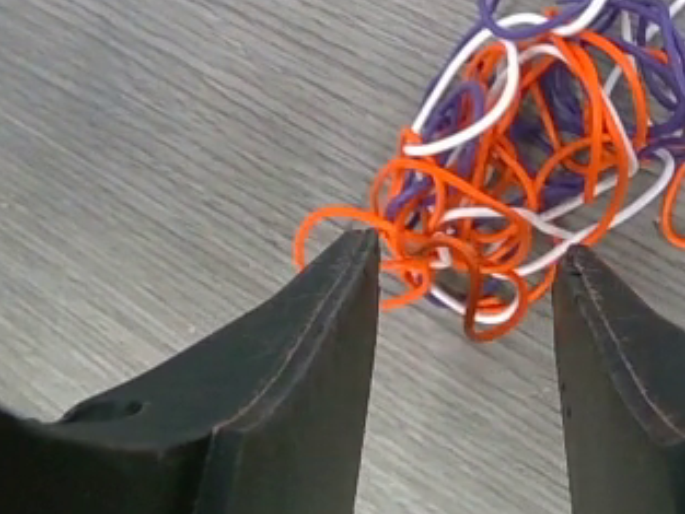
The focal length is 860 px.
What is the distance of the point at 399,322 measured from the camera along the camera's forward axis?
8.29 inches

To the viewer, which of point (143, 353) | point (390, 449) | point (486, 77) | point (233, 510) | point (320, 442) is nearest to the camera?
point (233, 510)

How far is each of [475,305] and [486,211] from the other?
29mm

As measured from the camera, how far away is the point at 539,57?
16.3 cm

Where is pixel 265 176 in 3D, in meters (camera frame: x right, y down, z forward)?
(-0.019, -0.021, 0.225)

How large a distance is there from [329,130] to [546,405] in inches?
3.35

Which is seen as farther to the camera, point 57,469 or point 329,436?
point 329,436

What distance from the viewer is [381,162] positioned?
21.0 cm

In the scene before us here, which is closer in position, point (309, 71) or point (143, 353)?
point (309, 71)

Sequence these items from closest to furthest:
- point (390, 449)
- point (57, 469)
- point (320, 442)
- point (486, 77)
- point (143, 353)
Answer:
point (57, 469), point (320, 442), point (486, 77), point (390, 449), point (143, 353)

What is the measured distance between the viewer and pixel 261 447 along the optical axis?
76mm

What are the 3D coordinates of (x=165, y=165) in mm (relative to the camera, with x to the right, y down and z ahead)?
(-47, -25, 239)

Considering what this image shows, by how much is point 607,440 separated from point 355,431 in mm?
48

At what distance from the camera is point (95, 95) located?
0.249 metres

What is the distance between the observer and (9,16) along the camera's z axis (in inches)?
10.30

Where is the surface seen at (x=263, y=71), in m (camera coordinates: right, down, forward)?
(-0.020, -0.048, 0.224)

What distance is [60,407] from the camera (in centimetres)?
25.8

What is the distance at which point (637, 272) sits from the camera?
18.4cm

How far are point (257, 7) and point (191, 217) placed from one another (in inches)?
2.29

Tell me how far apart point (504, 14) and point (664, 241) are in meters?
0.064

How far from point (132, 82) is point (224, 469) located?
0.637 feet

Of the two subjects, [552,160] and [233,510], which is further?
[552,160]

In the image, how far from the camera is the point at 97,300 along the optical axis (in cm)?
25.0
